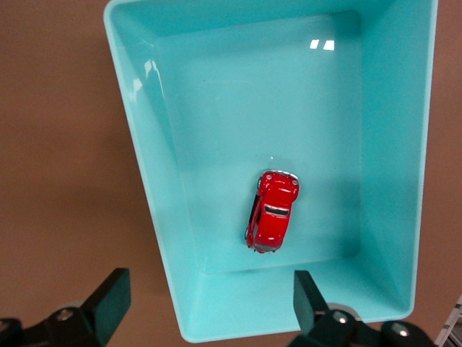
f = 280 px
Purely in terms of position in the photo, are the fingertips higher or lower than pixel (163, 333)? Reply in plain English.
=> The fingertips are higher in the photo.
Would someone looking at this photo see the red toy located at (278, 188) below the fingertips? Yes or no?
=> No.
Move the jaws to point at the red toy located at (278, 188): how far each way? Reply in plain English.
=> Correction is 2.5 inches to the right and 1.0 inches up.
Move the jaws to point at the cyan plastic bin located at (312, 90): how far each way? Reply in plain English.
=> Correction is 4.0 inches to the right and 5.4 inches up.
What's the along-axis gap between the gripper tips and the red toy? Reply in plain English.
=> 6.4 inches forward.
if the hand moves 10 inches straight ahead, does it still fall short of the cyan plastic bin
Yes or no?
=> No.
